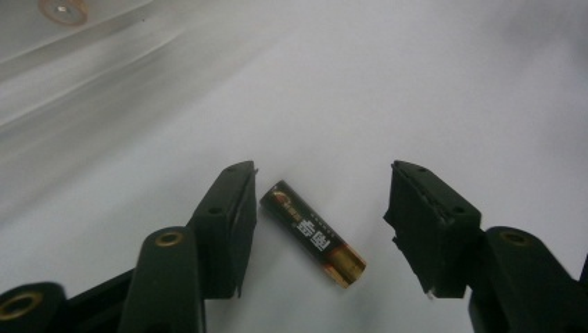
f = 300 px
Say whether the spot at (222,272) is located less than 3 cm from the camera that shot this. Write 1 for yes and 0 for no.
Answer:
0
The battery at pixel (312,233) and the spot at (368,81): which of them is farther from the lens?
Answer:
the spot at (368,81)
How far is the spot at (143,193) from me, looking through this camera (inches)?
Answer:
approximately 5 in
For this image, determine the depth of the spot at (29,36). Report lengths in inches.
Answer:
approximately 5 in
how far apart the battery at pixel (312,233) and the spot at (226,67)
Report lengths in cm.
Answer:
approximately 10 cm
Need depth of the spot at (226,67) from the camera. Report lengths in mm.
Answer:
approximately 157 mm
